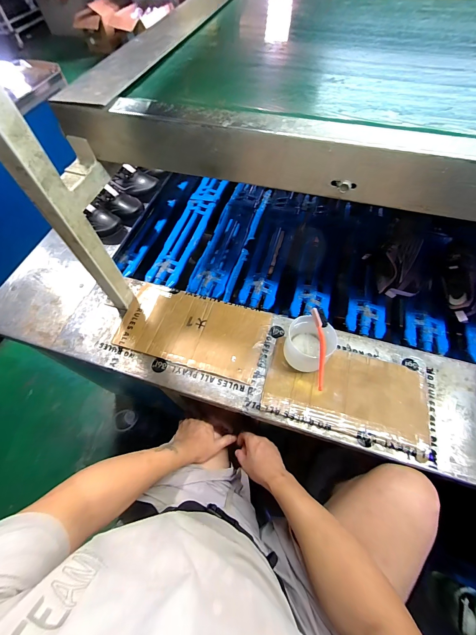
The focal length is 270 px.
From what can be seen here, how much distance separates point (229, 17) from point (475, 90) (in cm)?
48.6

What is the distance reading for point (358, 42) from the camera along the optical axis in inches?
19.11

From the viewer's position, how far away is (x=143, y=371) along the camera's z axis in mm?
581

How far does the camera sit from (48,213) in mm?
418

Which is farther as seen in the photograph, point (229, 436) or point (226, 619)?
point (229, 436)

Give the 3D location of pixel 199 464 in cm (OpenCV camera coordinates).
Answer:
(-8.0, 31.0, 56.6)

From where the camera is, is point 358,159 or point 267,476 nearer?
point 358,159

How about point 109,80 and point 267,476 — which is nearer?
point 109,80

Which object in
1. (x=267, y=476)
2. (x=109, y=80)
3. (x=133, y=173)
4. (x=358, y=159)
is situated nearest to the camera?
(x=358, y=159)

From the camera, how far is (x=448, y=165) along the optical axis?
0.317 metres

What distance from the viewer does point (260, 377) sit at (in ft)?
1.853

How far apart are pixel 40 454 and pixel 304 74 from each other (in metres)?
1.570

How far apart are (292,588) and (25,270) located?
0.908m

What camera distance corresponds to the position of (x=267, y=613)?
24.9 centimetres

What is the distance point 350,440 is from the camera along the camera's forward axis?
50.4 centimetres

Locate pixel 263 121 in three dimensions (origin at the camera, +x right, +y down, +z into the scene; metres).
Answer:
(0.033, -0.253, 0.348)

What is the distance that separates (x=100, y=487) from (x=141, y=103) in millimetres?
544

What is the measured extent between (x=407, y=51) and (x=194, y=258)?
737mm

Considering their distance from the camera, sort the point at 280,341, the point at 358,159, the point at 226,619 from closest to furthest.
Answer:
1. the point at 226,619
2. the point at 358,159
3. the point at 280,341

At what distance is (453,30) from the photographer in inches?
20.03

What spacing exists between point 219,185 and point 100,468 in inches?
35.02

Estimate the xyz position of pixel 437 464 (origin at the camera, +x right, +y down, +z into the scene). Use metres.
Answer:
(0.359, 0.264, 0.482)

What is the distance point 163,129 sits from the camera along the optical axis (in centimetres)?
38.1
